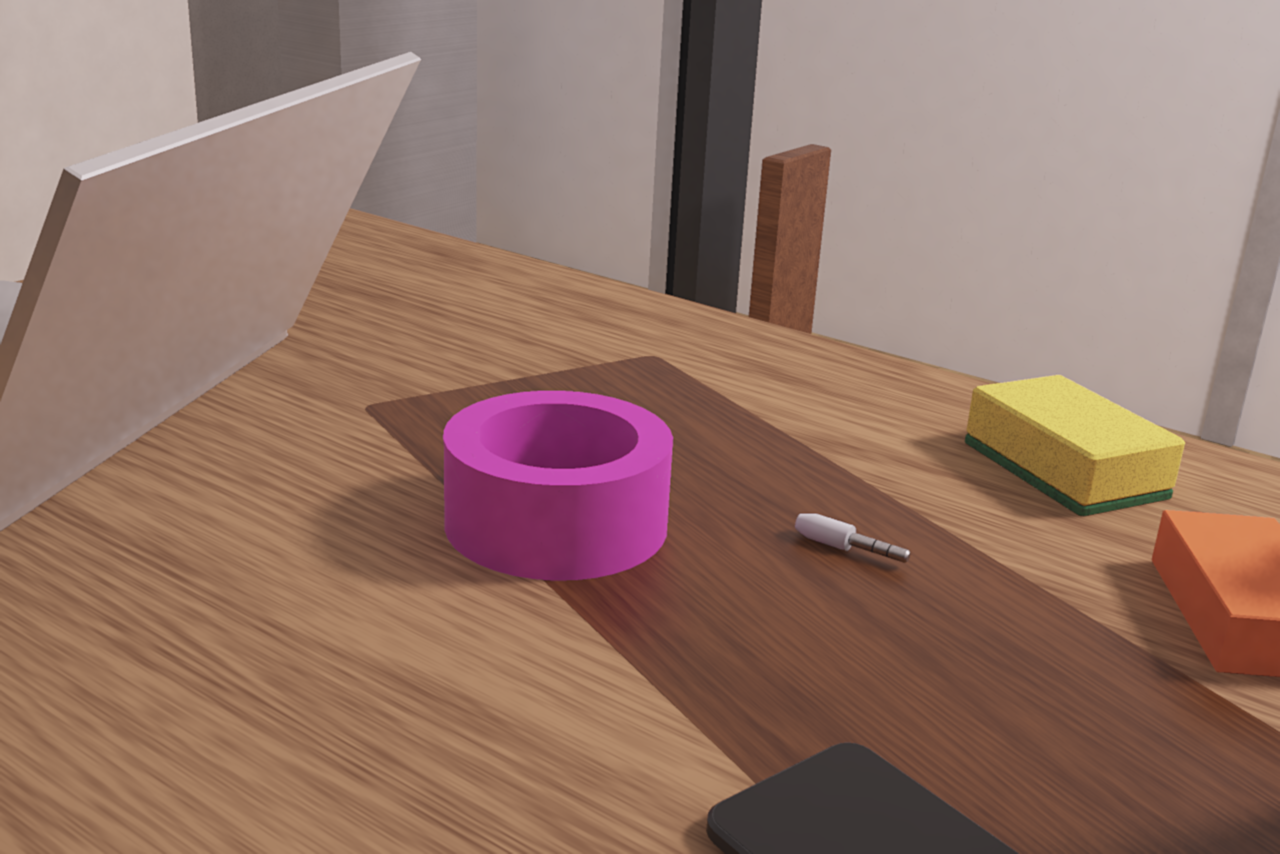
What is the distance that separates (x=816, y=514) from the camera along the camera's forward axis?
653 millimetres

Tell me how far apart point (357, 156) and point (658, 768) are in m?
0.442

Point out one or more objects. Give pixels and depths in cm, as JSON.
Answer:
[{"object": "plug", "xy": [845, 537], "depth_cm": 64.0}]

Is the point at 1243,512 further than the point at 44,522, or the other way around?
the point at 1243,512

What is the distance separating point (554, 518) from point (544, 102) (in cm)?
348.6

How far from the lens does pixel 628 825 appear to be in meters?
0.460

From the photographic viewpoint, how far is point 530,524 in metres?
0.597

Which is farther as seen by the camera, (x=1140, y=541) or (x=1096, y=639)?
(x=1140, y=541)

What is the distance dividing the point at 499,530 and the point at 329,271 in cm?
46.5

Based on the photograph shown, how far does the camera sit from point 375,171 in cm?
345.9

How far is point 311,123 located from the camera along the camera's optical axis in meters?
0.680

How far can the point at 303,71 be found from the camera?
335.6 cm

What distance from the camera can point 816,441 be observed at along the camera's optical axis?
2.506 feet

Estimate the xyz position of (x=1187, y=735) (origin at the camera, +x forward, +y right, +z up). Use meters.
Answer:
(0.523, 0.213, -0.120)

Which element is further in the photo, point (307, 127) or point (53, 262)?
point (307, 127)

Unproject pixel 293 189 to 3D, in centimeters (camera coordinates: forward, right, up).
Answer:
(71.5, -18.4, 12.6)

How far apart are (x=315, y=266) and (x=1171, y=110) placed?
256.1 centimetres

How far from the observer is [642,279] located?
391.4cm
